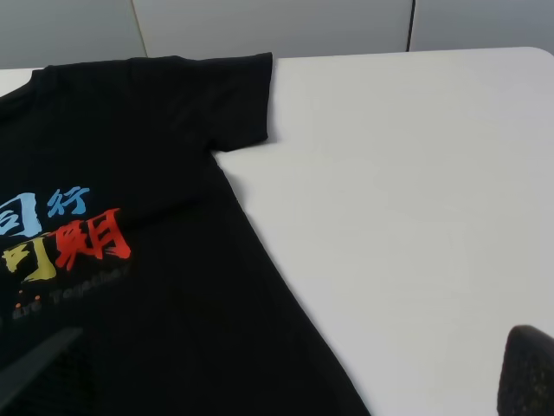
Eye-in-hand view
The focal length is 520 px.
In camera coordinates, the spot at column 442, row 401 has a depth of 357 mm.
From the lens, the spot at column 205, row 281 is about 433 mm away.
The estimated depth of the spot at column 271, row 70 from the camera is 639 mm.
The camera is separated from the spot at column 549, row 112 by 558 mm.
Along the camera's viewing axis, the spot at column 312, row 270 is 437 mm out.
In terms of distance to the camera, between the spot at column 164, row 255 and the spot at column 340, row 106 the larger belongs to the spot at column 340, row 106.
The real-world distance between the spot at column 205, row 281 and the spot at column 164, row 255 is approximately 50 mm.
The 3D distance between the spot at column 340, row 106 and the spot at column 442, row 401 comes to 342 mm.
